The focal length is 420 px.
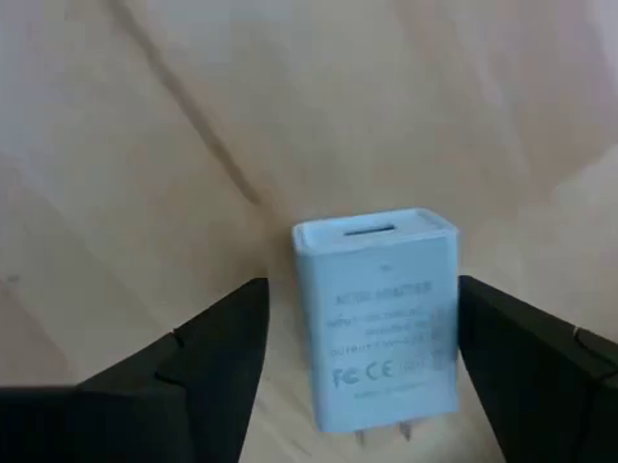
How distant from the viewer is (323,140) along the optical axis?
10.1cm

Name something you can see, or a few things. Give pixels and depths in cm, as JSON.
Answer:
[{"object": "white charger", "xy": [379, 320], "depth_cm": 8.8}]

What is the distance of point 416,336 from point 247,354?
3.6cm

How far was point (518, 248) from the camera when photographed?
4.56 inches

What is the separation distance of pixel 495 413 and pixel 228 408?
53mm

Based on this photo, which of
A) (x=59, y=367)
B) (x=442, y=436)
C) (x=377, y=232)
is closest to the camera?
(x=377, y=232)

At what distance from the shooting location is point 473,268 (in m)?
0.116

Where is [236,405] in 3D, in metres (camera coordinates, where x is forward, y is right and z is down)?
(0.081, -0.014, 0.033)

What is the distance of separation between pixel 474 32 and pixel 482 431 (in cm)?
12.1

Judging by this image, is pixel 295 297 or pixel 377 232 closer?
pixel 377 232

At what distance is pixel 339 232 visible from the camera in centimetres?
9.6

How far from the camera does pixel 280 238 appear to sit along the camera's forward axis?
0.355ft

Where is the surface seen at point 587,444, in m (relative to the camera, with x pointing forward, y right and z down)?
(0.057, 0.040, 0.030)

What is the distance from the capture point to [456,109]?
102mm

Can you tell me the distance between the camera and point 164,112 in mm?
96

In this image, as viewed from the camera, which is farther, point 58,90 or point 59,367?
point 59,367

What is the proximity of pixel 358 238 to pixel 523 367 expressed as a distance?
0.039 metres

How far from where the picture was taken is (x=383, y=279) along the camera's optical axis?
0.085m
